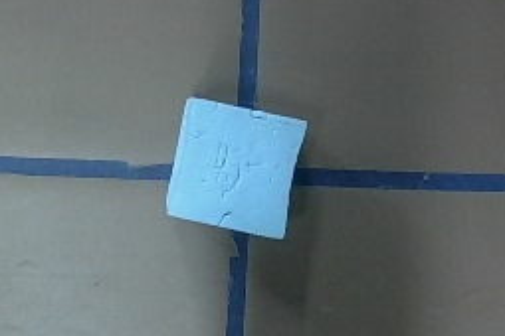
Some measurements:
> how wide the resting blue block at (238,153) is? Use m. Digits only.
0.060
